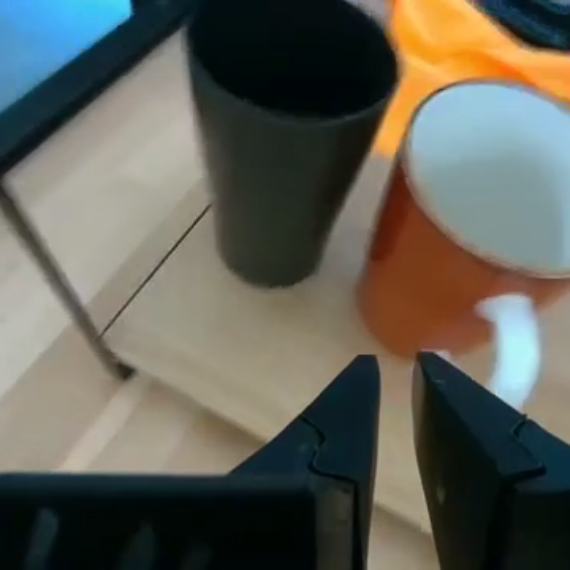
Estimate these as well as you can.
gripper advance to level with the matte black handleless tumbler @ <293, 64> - 143 millimeters
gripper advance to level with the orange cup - 84 millimeters
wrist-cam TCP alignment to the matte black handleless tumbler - left: 35 millimeters, up: 72 millimeters
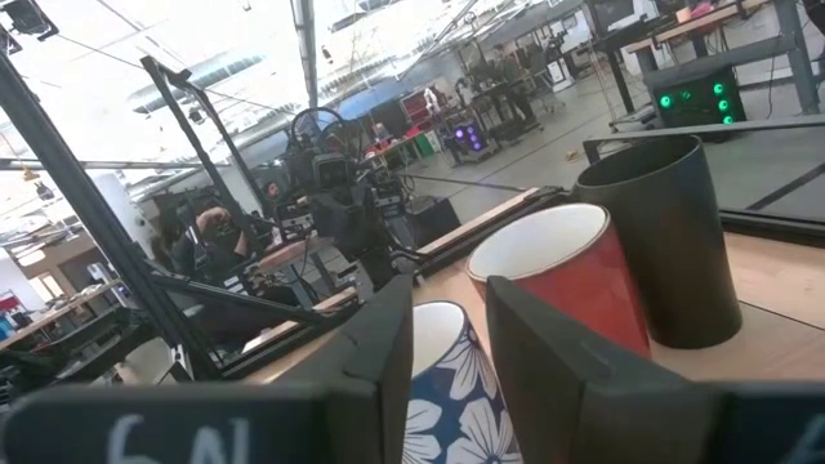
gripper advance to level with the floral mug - 74 millimeters
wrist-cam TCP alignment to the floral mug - right: 15 millimeters, down: 119 millimeters
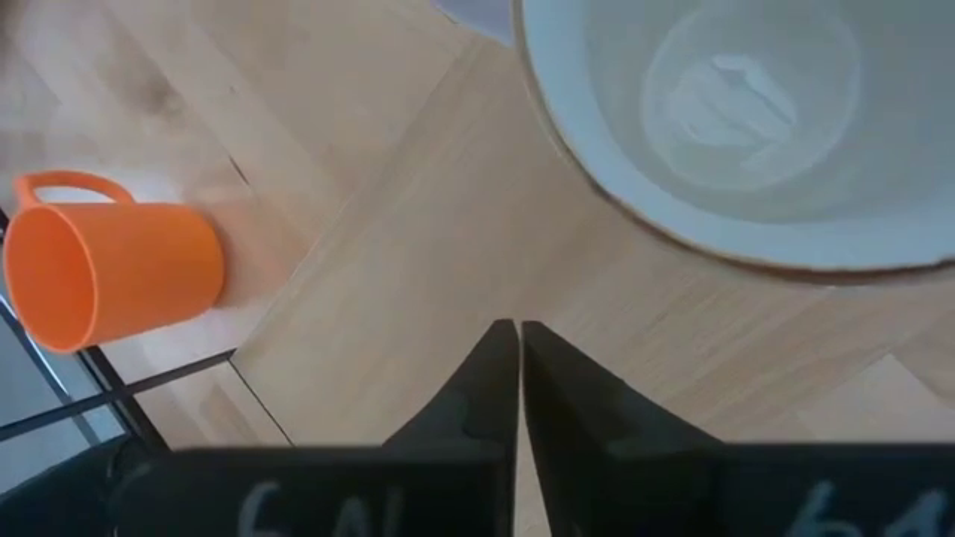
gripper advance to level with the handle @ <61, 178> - 215 millimeters
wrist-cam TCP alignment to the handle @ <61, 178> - left: 279 millimeters, up: 0 millimeters
